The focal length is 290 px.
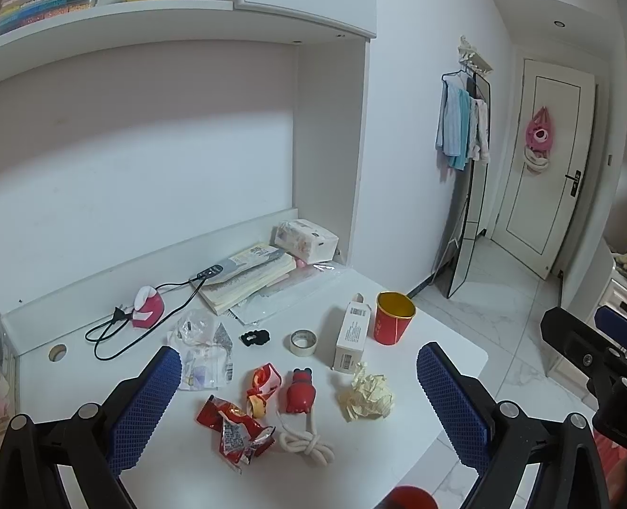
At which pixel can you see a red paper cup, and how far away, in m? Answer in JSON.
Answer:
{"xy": [393, 318], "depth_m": 0.456}

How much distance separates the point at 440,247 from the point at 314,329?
1563mm

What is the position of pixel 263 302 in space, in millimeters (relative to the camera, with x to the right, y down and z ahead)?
(-101, 97, 577)

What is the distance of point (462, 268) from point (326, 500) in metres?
1.85

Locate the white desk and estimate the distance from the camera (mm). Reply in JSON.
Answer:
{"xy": [213, 504], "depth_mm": 236}

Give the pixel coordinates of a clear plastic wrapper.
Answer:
[201,349]

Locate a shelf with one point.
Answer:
(109, 28)

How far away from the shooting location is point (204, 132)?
0.52m

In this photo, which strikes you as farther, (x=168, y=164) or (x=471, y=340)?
(x=471, y=340)

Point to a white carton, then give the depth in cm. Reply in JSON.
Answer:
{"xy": [350, 337], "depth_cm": 43.4}

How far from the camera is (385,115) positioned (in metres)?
0.90

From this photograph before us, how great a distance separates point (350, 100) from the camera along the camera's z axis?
20.53 inches

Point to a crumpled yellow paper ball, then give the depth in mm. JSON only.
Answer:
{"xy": [367, 394], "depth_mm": 353}

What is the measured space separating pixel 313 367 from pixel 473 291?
72.28 inches

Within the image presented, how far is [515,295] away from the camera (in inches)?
72.53

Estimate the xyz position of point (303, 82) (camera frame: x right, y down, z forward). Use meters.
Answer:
(-0.018, -0.402, 0.590)

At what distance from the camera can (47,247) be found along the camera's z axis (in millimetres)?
368

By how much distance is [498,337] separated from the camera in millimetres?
1472

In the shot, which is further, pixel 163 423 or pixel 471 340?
pixel 471 340

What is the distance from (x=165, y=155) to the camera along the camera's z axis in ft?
1.59

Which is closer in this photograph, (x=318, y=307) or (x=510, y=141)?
(x=318, y=307)

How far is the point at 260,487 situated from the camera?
26.7 centimetres

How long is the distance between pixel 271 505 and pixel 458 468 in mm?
1046
